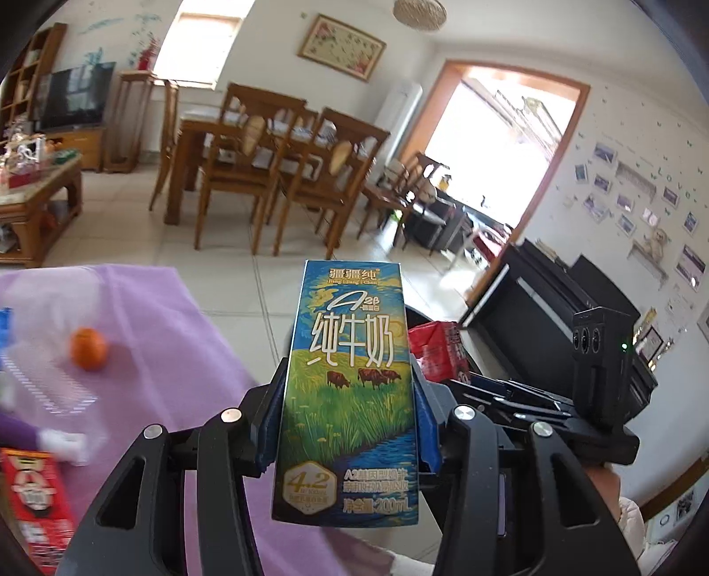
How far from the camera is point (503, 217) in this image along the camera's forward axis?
408.3 centimetres

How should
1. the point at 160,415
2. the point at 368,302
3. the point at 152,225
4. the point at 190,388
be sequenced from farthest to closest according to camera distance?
the point at 152,225 > the point at 190,388 > the point at 160,415 > the point at 368,302

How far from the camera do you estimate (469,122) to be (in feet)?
11.436

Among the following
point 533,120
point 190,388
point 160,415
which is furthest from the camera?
point 533,120

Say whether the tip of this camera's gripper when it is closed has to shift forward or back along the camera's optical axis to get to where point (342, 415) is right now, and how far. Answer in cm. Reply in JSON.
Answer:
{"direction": "back", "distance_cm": 3.7}

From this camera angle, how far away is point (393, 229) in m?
3.338

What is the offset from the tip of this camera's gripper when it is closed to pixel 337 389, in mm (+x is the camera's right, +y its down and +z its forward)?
(-4, 0, -31)

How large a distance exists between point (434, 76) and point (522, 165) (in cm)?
234.0

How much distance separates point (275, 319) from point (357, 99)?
10.313ft

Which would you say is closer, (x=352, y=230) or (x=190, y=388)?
(x=190, y=388)

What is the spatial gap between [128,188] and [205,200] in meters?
1.270

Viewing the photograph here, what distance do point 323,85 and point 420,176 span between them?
1734mm

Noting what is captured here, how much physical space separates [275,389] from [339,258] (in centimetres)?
211.6

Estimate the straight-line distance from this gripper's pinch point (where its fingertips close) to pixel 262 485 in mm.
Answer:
119

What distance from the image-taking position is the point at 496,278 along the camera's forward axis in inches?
72.11

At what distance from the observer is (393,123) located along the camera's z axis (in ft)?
9.637

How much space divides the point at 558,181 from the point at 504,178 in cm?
290.9

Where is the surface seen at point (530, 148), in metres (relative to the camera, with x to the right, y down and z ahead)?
(3.330, -2.725, 3.645)

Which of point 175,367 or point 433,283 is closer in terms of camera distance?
point 175,367

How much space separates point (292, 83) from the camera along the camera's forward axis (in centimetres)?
250.5

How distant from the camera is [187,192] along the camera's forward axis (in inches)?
80.72

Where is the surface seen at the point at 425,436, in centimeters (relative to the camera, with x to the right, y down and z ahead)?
(2.5, 4.6, 8.0)

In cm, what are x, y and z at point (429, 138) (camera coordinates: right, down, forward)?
(114.0, -225.3, 330.0)

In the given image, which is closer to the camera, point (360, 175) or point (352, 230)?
point (360, 175)

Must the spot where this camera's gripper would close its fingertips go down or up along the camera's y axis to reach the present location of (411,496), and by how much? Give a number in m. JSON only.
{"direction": "down", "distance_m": 0.032}

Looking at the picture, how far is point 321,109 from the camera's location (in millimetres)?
2868

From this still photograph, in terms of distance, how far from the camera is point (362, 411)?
94mm
